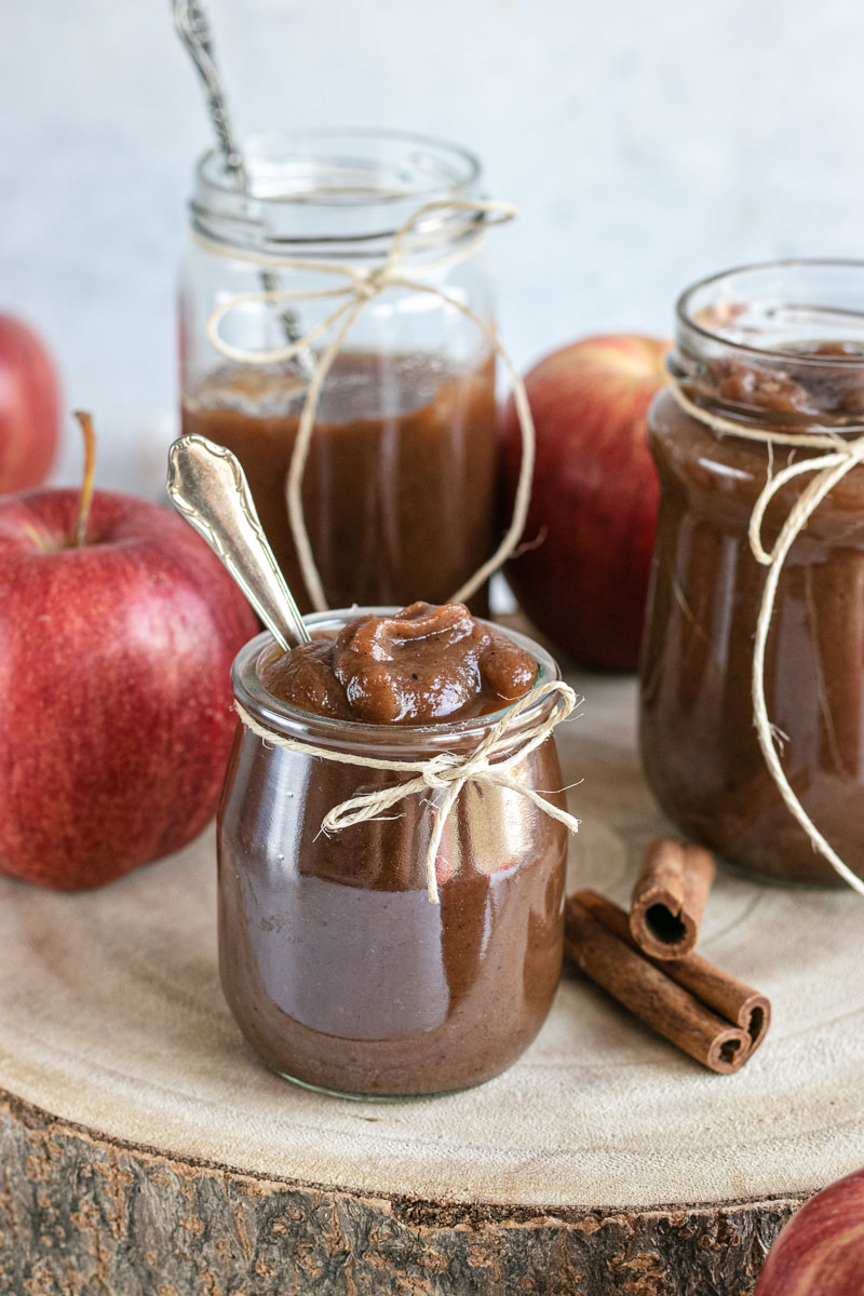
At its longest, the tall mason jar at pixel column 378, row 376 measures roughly 11.5 centimeters.
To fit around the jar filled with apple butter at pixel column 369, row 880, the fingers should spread 6.3 centimeters.
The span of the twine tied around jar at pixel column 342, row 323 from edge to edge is 6.5 centimeters.
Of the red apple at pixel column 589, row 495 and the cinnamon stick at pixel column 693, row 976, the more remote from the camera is the red apple.
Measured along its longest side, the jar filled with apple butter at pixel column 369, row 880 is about 8.9 centimeters.
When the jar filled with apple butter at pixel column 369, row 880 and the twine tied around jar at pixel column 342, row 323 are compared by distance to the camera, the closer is the jar filled with apple butter.
